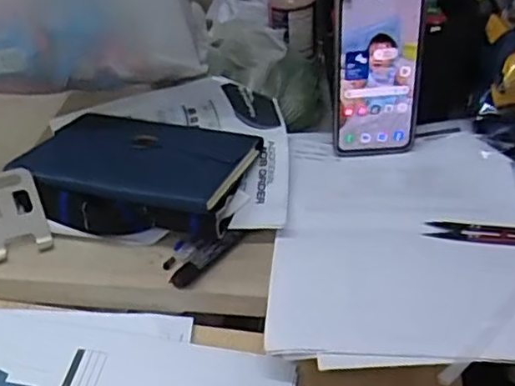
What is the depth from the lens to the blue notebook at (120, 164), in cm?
63.4
